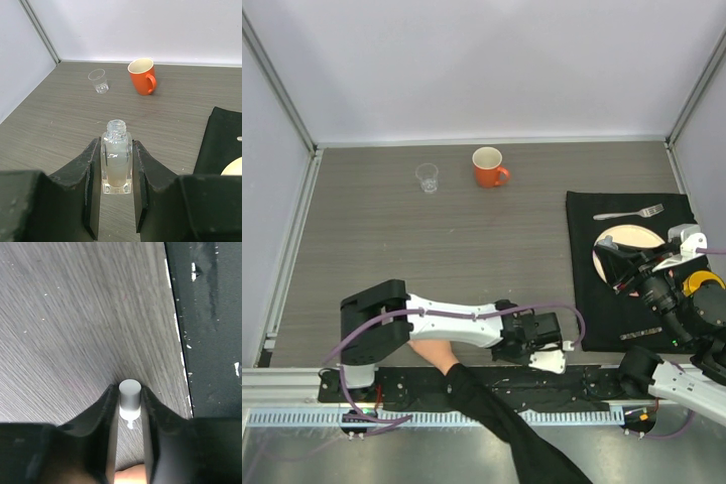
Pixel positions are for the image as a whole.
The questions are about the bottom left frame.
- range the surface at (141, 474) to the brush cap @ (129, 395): 13.7 cm
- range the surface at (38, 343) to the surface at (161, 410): 9.2 cm
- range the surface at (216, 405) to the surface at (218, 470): 13.5 cm
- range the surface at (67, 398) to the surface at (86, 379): 3.3 cm
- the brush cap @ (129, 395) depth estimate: 13.6 cm
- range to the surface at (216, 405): 14.8 cm
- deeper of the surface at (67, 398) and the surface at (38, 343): the surface at (67, 398)
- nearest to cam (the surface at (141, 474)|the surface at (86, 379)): the surface at (86, 379)
